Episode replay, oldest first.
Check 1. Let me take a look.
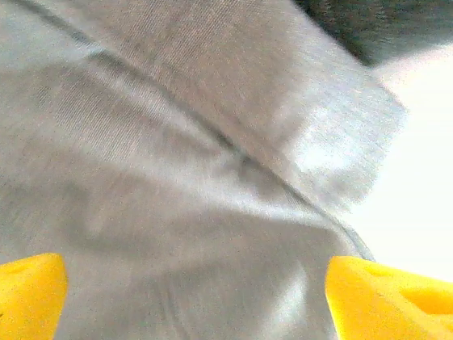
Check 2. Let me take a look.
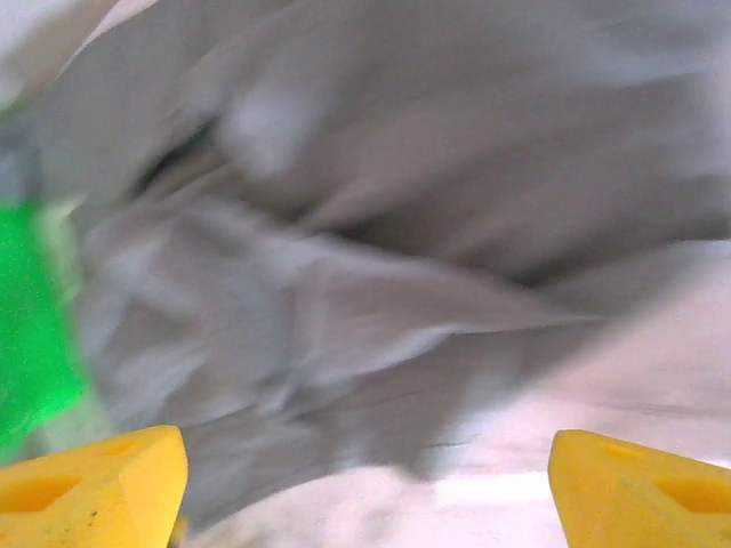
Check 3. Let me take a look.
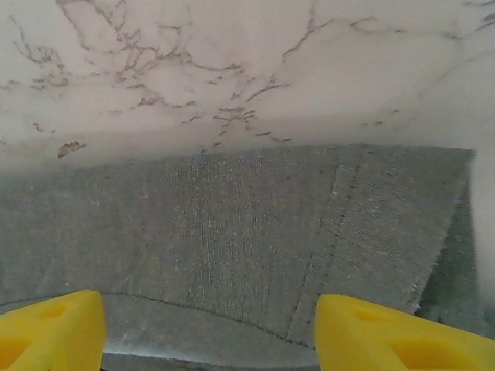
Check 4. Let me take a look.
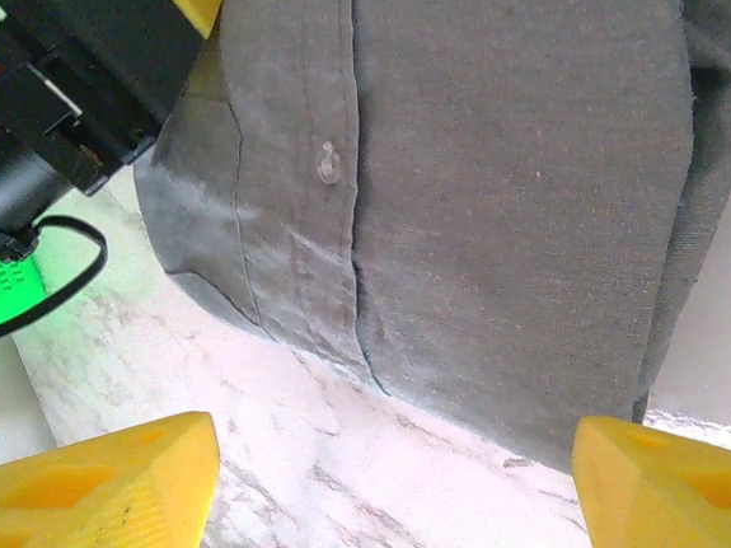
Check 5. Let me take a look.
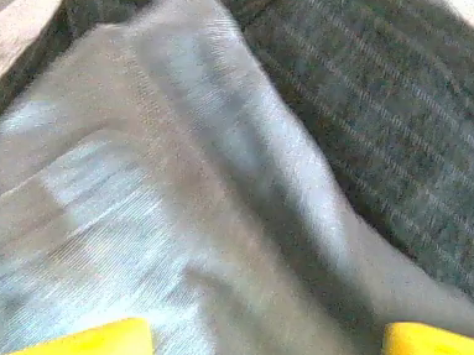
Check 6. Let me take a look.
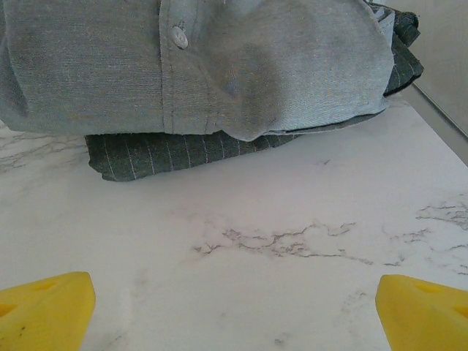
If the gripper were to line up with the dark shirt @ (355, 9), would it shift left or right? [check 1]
Right
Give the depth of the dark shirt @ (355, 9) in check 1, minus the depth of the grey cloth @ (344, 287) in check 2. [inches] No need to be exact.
-9 inches
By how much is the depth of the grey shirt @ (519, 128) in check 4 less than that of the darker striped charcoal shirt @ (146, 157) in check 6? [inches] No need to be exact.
2 inches
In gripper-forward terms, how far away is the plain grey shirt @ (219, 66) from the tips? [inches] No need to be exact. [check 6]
4 inches
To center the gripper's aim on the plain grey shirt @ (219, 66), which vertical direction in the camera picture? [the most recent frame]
Up
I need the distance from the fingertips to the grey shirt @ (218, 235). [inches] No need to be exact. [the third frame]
2 inches
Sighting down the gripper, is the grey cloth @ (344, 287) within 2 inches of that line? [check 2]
No
